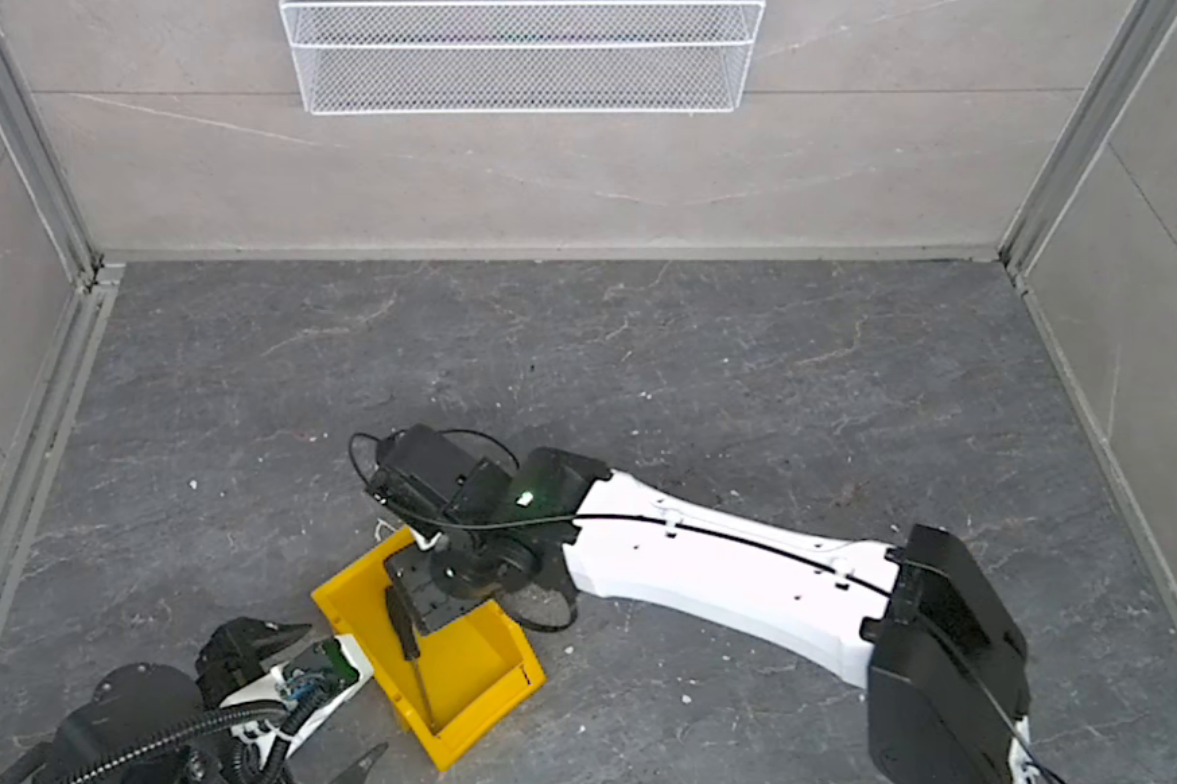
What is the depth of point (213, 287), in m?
1.207
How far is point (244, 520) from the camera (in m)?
1.003
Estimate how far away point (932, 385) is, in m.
1.118
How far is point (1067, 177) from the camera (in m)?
1.155
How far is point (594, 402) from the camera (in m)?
1.095
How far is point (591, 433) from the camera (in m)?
1.067
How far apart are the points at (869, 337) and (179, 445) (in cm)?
79.5
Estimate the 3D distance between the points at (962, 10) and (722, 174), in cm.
30.6
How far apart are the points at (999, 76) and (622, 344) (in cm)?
50.7
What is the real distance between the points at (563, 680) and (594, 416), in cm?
30.0
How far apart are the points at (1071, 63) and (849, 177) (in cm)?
25.5
